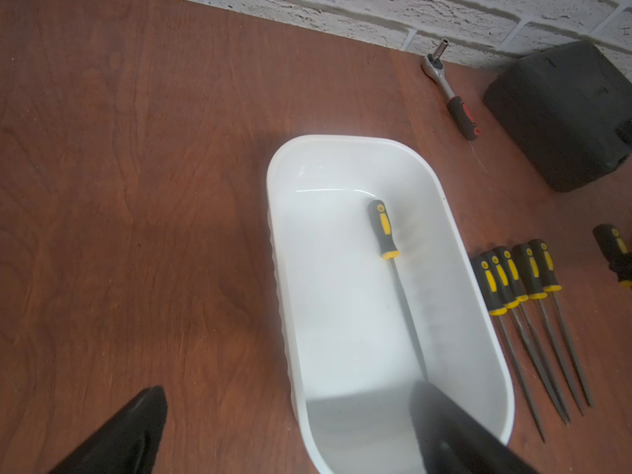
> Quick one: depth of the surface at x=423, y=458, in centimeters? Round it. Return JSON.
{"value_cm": 9}
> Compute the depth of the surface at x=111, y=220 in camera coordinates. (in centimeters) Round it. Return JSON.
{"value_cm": 22}
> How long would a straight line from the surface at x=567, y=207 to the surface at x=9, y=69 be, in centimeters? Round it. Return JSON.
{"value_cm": 70}
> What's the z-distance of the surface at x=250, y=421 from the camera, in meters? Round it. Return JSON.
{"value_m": 0.20}
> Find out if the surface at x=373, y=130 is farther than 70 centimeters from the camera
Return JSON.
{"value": false}
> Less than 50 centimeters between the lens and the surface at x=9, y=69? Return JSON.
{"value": true}
